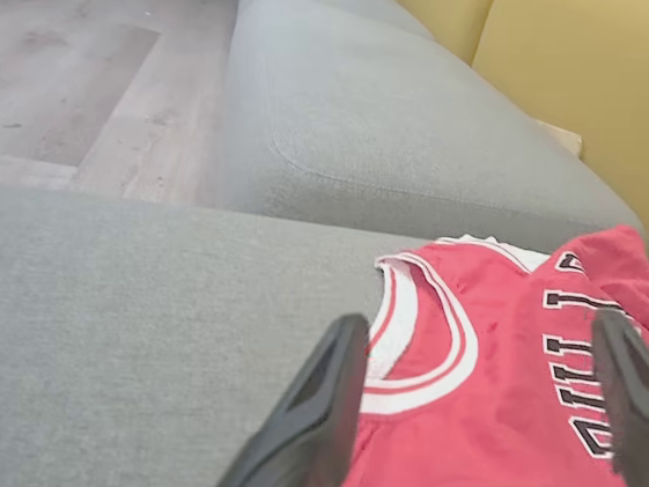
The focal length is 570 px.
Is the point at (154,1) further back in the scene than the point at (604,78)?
yes
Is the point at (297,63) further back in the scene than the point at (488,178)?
yes
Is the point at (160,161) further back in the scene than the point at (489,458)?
yes
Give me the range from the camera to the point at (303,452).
7.9 cm
